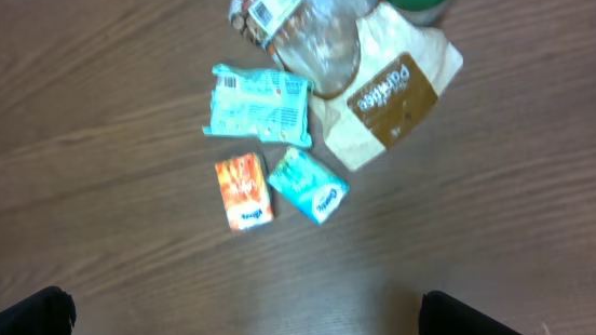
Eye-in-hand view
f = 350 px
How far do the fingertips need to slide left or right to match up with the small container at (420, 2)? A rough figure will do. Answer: Close to 13cm right.
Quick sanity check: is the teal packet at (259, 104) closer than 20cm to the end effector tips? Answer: Nope
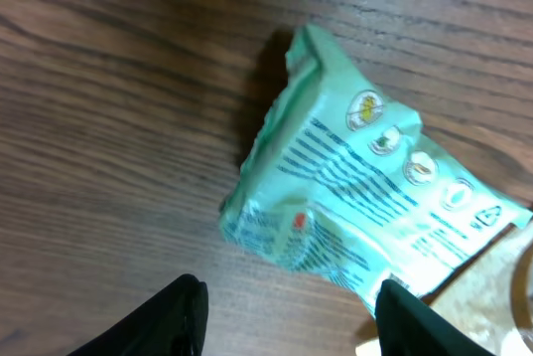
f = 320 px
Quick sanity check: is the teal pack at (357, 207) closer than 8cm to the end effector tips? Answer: Yep
